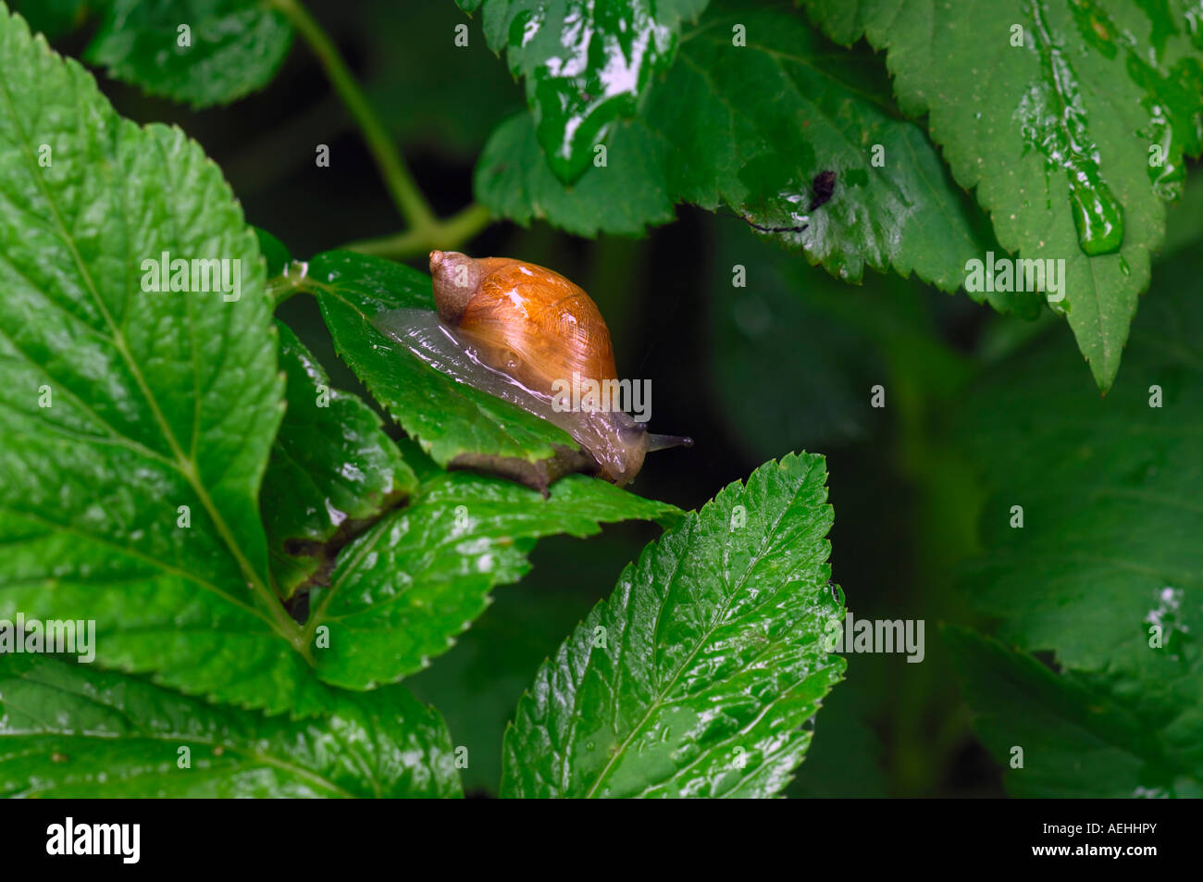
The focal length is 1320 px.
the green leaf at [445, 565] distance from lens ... 3.7 in
